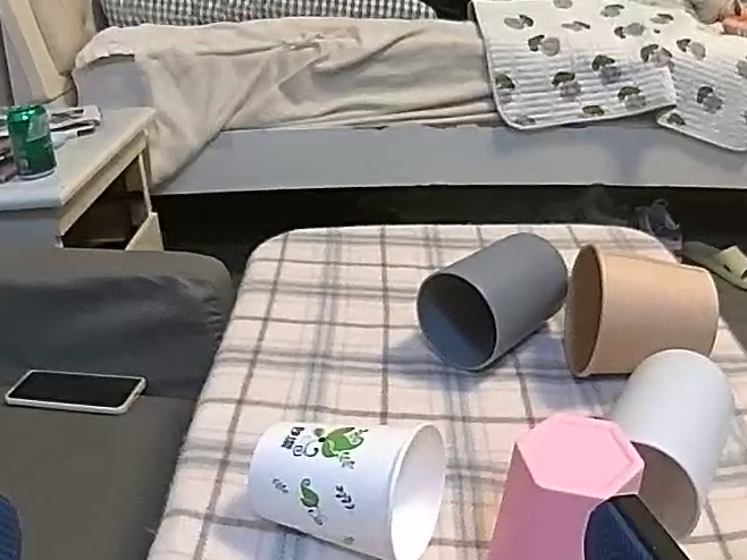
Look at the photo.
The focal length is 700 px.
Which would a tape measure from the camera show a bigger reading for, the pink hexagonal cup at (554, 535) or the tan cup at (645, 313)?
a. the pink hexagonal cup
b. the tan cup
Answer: b
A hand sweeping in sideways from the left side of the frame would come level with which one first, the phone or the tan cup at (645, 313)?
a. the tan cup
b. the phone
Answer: b
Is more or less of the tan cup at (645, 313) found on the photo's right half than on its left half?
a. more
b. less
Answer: a
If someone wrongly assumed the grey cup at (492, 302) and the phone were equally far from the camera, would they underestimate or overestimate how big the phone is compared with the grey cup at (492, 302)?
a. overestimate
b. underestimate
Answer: b
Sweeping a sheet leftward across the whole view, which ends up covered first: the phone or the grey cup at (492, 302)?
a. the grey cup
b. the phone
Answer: a
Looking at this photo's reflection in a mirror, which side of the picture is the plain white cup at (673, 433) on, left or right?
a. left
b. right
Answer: a
